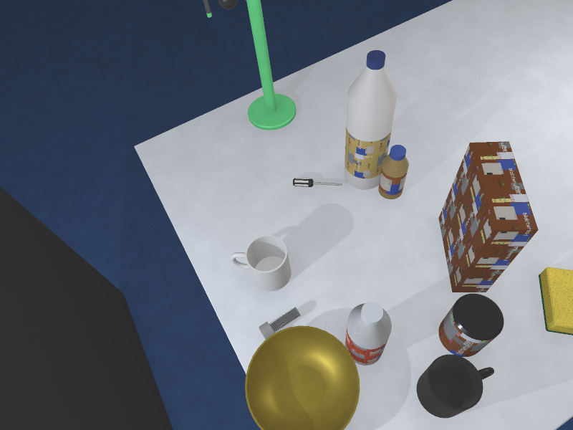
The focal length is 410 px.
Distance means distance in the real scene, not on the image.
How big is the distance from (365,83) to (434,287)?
39.5 centimetres

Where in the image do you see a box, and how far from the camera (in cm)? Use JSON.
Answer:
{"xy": [485, 217], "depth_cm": 59.4}

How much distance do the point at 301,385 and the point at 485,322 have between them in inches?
12.33

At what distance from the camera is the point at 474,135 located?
95.7 centimetres

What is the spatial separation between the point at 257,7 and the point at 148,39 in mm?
1825

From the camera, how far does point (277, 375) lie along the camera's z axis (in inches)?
27.75

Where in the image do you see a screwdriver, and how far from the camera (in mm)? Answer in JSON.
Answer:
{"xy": [310, 183], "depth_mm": 906}

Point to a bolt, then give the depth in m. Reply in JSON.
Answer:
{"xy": [278, 324], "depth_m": 0.737}

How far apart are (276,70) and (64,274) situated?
148.4 centimetres

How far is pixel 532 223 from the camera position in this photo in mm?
566

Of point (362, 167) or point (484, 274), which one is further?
point (362, 167)

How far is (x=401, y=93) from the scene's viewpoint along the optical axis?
41.47 inches

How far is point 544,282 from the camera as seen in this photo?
0.733 meters

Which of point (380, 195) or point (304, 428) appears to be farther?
point (380, 195)

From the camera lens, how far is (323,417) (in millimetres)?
660

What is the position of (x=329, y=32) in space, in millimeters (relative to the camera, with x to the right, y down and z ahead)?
(237, -999, 2235)

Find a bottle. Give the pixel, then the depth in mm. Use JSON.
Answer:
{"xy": [369, 122], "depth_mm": 732}

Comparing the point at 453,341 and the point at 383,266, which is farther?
the point at 383,266

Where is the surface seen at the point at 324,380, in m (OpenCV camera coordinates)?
(0.065, 0.281, 0.695)

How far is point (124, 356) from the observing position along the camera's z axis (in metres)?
1.164

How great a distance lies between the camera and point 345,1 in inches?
93.66
